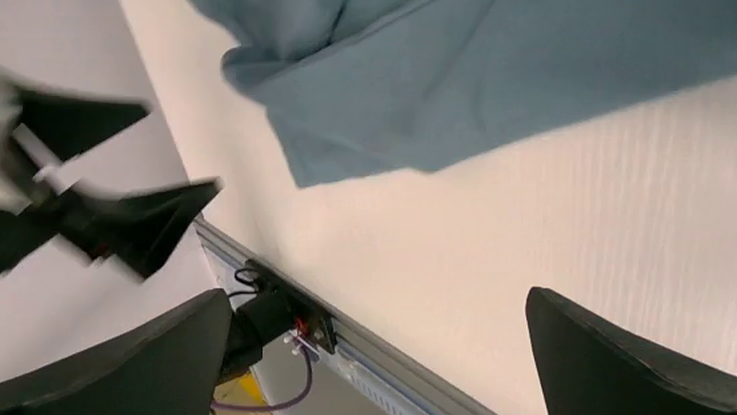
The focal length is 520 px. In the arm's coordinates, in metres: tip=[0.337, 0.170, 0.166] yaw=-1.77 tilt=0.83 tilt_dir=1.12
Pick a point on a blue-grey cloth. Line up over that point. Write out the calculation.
Blue-grey cloth: pixel (423, 39)
Going straight down, the gripper lands at: (642, 114)
Error right in the image ~ -0.125 m
Error up in the image ~ 0.005 m
Image right, in the arm's axes = (cos(yaw), sin(yaw)) = (cos(-1.77), sin(-1.77)) = (-0.198, -0.980)
Image up, in the arm's axes = (-sin(yaw), cos(yaw)) = (0.980, -0.198)
Move = error right * image right + error up * image up = -0.125 * (-0.198, -0.980) + 0.005 * (0.980, -0.198) = (0.030, 0.122) m
Goal = tip + move = (0.337, 0.170) + (0.030, 0.122) = (0.367, 0.292) m
Length of the move = sqrt(0.030**2 + 0.122**2) = 0.126 m
Lined up to begin with (within 0.02 m)? 0.126 >= 0.02, so no
